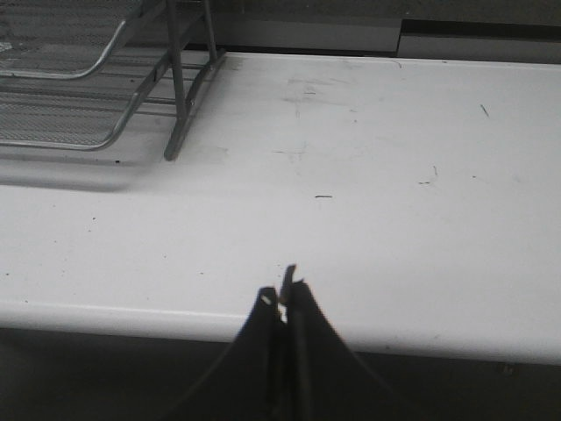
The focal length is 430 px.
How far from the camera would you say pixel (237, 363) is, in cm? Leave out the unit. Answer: 7.7
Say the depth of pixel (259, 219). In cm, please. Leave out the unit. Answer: 35.8
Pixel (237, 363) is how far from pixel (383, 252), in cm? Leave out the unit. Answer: 26.8
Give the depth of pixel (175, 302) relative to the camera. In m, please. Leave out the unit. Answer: 0.291
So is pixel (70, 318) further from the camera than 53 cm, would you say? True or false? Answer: false
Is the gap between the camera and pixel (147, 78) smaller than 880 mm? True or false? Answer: true
